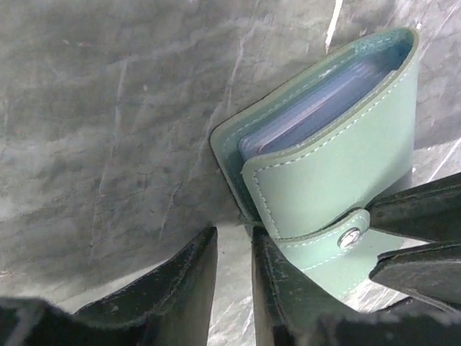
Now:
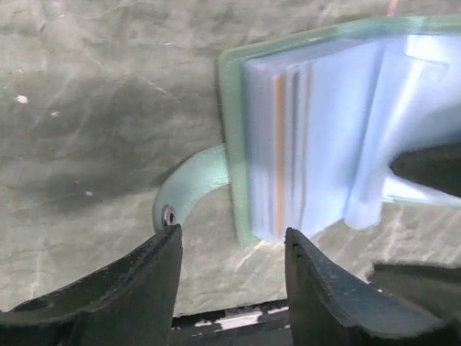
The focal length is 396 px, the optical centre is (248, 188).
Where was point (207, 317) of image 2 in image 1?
out of view
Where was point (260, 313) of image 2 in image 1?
out of view
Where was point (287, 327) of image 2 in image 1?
out of view
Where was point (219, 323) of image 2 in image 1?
out of view
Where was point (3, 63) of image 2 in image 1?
out of view
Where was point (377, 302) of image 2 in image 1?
on the gripper
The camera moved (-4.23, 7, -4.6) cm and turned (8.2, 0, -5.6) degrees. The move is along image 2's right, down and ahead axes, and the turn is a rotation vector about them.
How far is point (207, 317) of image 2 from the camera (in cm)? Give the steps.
In image 1: out of view, so can't triangulate
Estimated depth ≈ 23.7 cm
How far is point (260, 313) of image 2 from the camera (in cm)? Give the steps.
In image 1: out of view, so can't triangulate
Estimated depth ≈ 26.1 cm
